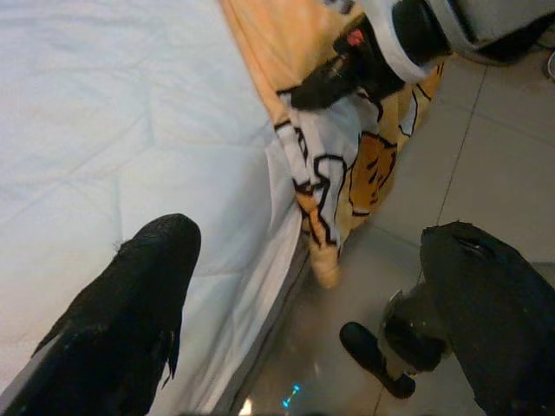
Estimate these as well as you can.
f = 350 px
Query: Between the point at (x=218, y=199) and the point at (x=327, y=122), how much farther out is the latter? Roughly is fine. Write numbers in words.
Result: Five centimetres.
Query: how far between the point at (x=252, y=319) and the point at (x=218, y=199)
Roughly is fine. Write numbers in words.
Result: Eleven centimetres.
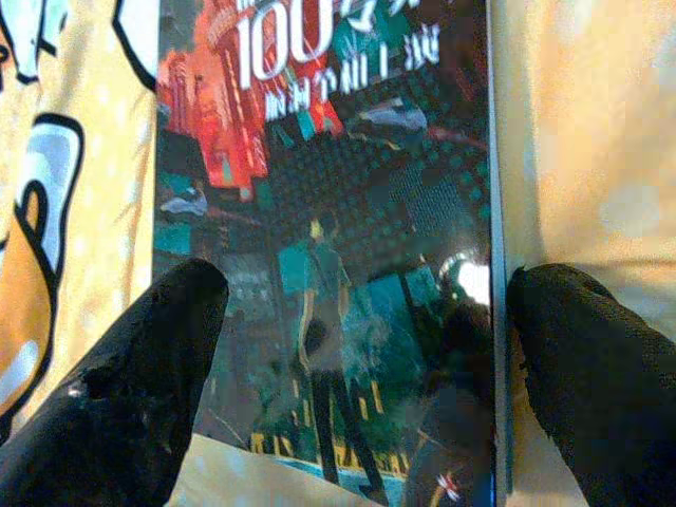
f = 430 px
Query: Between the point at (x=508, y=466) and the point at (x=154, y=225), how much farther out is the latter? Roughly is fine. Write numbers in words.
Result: Eight centimetres.
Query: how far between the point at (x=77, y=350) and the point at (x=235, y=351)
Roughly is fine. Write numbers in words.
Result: Thirteen centimetres.
